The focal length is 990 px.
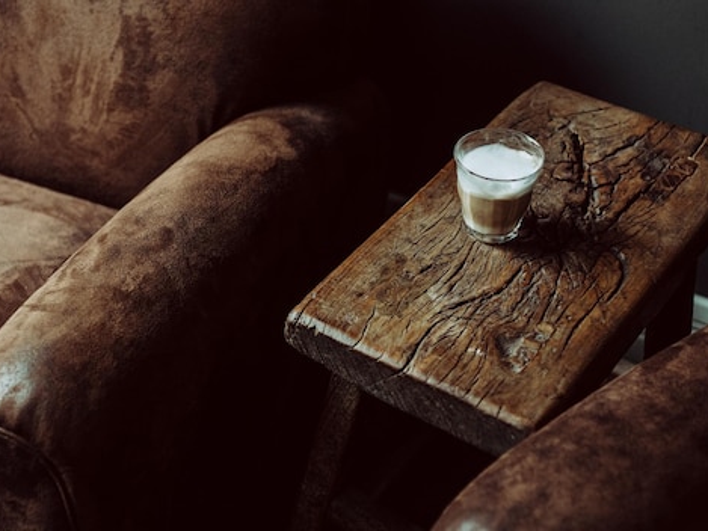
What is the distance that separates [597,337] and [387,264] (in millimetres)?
255

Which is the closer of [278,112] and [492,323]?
[492,323]

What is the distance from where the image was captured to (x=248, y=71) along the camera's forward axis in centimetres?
144

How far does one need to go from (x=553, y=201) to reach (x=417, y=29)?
72 cm

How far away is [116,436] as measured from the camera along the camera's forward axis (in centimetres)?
105

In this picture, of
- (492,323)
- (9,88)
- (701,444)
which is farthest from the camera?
(9,88)

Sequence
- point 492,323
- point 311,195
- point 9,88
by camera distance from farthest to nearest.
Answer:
point 9,88, point 311,195, point 492,323

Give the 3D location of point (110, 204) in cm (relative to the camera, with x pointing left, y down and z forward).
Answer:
(39, -10, 160)

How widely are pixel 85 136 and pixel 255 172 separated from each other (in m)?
0.40

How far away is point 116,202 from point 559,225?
733 millimetres

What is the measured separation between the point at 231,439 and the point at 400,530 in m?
0.26

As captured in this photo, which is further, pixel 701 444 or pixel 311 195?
pixel 311 195

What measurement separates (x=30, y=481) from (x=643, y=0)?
1192 mm

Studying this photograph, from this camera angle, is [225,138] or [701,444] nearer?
[701,444]

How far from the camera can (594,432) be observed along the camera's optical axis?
916mm

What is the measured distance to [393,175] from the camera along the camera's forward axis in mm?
2080

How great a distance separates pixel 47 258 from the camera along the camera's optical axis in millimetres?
1442

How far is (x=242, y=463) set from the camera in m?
1.44

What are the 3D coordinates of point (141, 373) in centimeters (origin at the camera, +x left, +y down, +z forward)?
(23, 12, 107)

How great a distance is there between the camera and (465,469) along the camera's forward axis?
71.1 inches

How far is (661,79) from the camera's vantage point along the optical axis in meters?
1.68

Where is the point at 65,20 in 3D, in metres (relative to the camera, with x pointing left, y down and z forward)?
(0.44, -0.38, 1.52)

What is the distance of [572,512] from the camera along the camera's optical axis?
84 cm
